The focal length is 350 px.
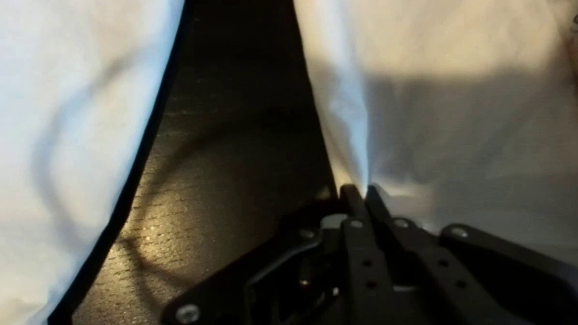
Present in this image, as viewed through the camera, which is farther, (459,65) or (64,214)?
(459,65)

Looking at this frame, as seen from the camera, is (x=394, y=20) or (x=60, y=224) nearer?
(x=60, y=224)

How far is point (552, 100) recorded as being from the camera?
0.185m

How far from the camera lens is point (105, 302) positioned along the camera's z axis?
0.174m

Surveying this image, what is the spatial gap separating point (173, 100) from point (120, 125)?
0.092 feet

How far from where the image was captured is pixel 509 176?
18.1 cm

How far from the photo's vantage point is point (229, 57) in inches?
7.21

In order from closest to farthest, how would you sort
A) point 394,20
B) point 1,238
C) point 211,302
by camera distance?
point 211,302 < point 1,238 < point 394,20

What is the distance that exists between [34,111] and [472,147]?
0.208 meters

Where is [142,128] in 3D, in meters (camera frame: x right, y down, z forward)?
(-0.070, -0.016, 0.171)

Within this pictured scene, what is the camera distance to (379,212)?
14.1 cm

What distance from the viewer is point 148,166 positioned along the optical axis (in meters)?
0.178

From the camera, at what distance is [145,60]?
17.0 cm

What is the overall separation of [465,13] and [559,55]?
56 mm

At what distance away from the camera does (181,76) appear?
0.594 feet

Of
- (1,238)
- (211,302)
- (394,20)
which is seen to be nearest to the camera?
(211,302)

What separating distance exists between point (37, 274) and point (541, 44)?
0.868 feet

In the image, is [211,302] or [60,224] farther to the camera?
[60,224]

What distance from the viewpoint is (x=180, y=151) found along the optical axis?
0.180 m

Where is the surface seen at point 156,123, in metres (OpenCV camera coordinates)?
(-0.066, -0.019, 0.179)

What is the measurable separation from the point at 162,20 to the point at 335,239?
0.131 metres

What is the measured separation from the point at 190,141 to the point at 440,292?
135 mm

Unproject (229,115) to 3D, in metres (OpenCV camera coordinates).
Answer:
(-0.030, -0.024, 0.182)
